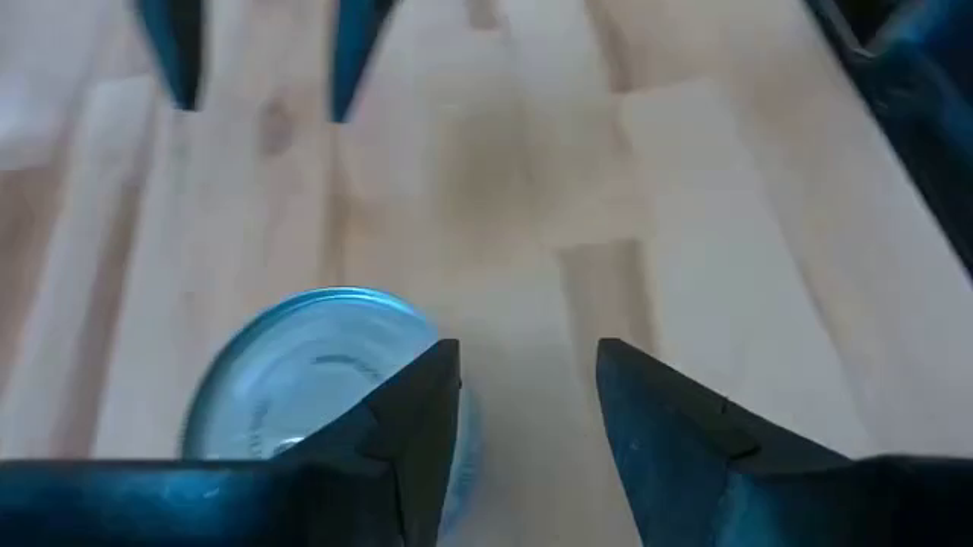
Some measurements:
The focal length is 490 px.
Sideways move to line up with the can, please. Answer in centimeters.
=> About 6.7 cm left, I think.
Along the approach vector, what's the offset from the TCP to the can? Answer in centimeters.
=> Still 5.7 cm.
